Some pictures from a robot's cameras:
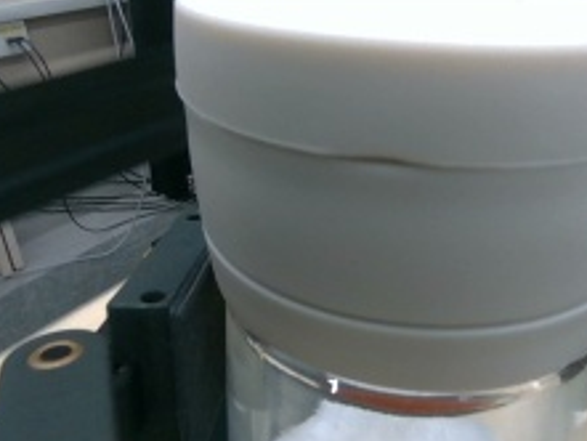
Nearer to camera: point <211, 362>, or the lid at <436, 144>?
lid at <436, 144>
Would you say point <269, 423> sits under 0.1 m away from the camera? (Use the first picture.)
Yes.
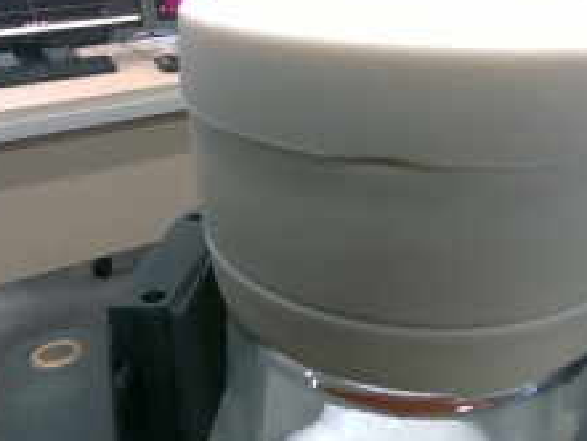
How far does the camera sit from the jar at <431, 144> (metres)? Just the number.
0.047
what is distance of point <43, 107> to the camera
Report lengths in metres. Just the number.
1.316
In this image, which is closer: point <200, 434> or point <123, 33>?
point <200, 434>
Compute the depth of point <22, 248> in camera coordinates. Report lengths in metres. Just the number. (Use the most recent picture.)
1.403
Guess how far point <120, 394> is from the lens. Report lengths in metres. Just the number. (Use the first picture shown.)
0.074
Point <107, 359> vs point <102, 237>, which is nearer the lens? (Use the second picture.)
point <107, 359>
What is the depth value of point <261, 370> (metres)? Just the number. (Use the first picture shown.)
0.072
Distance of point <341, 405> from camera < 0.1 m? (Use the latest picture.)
Yes.
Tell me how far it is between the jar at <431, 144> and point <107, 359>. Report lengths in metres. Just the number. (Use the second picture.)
0.045
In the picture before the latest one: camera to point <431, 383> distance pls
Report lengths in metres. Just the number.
0.061
